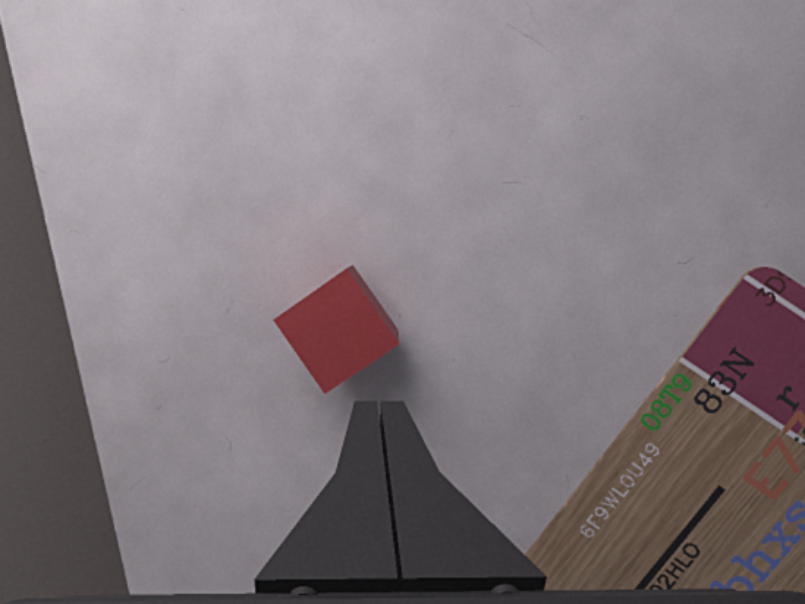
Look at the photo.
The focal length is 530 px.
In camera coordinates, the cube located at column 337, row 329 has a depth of twenty-four centimetres.
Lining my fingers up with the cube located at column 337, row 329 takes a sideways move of one centimetre left.
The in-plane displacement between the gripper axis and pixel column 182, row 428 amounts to ten centimetres left and ten centimetres down.
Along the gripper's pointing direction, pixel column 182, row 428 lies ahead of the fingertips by eleven centimetres.
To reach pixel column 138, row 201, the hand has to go left.
